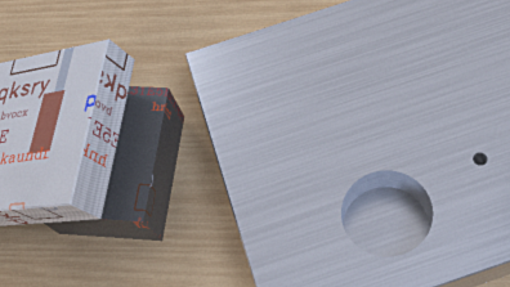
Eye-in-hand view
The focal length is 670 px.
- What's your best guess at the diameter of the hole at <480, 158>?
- 0.005 m
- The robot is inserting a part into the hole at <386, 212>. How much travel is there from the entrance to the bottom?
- 0.015 m
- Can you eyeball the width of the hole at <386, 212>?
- 0.029 m
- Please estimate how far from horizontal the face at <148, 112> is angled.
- 0°
